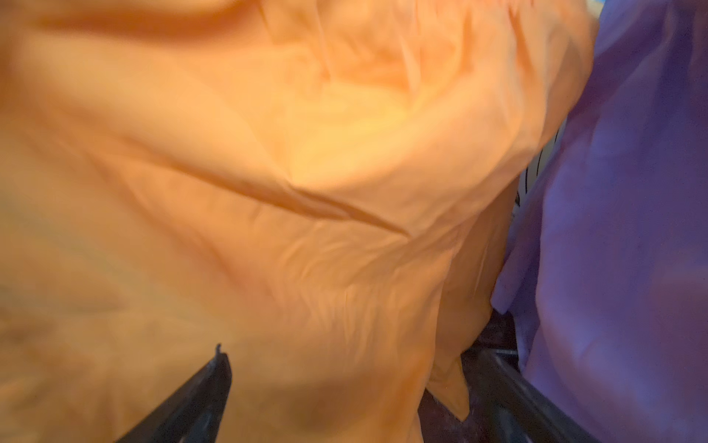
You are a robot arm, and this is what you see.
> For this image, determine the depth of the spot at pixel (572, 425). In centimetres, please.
6.2 centimetres or so.
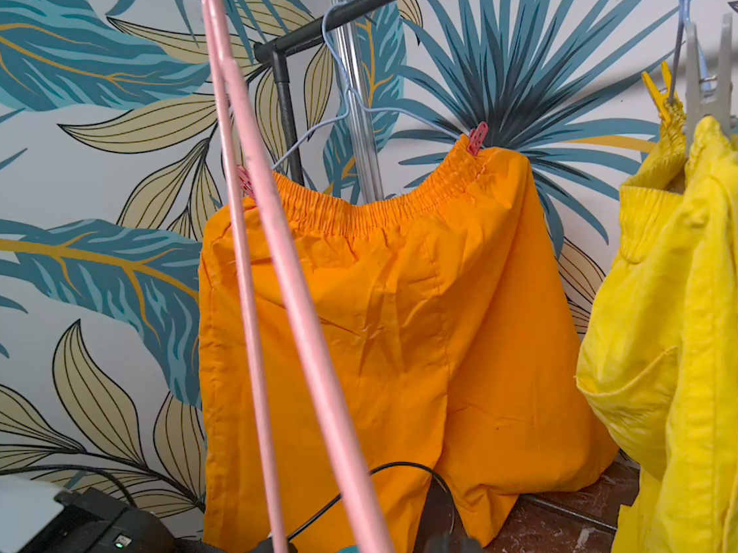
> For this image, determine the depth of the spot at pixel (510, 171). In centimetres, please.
52.0 centimetres or so.
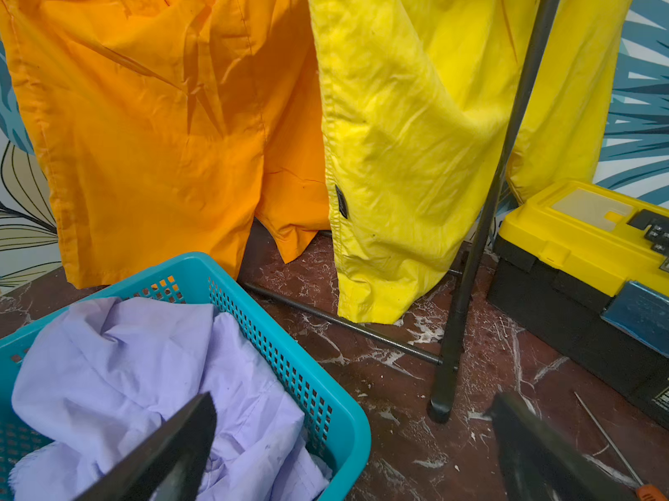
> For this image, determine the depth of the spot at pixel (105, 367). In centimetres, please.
29.6 centimetres or so.
